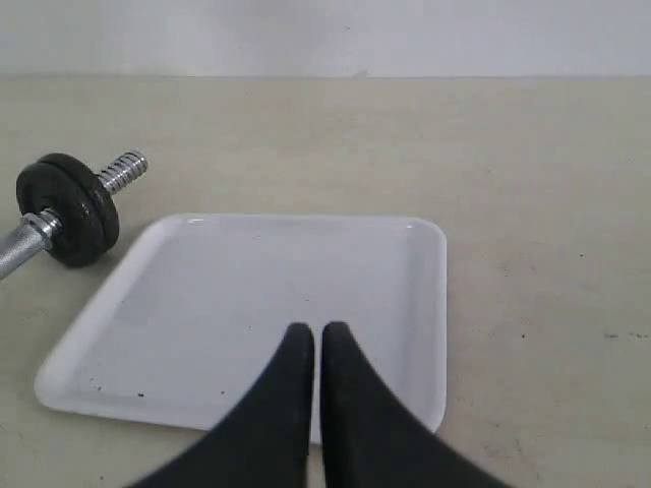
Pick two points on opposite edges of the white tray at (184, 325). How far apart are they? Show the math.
Physical size: about 26.8 cm
Edge pixels: (75, 320), (444, 323)
Size in the image = sqrt((444 - 75)^2 + (323 - 320)^2) = 369 px
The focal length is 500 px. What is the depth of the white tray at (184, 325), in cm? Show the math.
Distance = focal length * physical size / size in the image = 500 * 26.8 / 369 = 36.3 cm
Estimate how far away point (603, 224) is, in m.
0.385
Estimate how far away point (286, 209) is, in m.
0.459
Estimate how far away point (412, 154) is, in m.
0.507
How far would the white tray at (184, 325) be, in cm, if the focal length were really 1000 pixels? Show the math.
Distance = focal length * physical size / size in the image = 1000 * 26.8 / 369 = 72.6 cm
